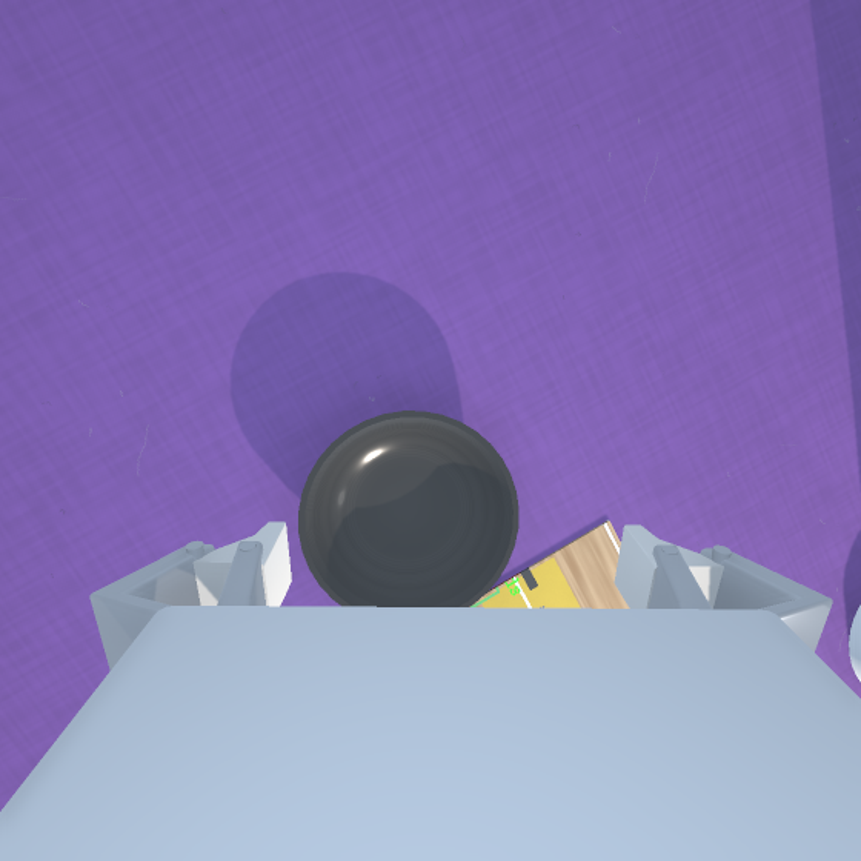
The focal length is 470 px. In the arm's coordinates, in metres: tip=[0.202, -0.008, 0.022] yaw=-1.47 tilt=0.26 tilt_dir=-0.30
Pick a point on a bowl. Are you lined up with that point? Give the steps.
Bowl: pixel (408, 514)
Going straight down, the gripper lands at: (426, 490)
Offset right in the picture: about -0.009 m
Offset up in the picture: about -0.012 m
Picture right, in the arm's axes = (cos(yaw), sin(yaw)) = (cos(-1.47), sin(-1.47)) = (0.101, -0.995)
Picture up, in the arm's axes = (-sin(yaw), cos(yaw)) = (0.995, 0.101)
Move = offset right * picture right + offset up * picture up = -0.009 * (0.101, -0.995) + (-0.012) * (0.995, 0.101) = (-0.013, 0.008) m
Goal = tip + move = (0.202, -0.008) + (-0.013, 0.008) = (0.189, 0.000) m
Distance to move = sqrt((-0.013)^2 + 0.008^2) = 0.015 m
Lined up (within 0.02 m)? 0.015 < 0.02, so yes
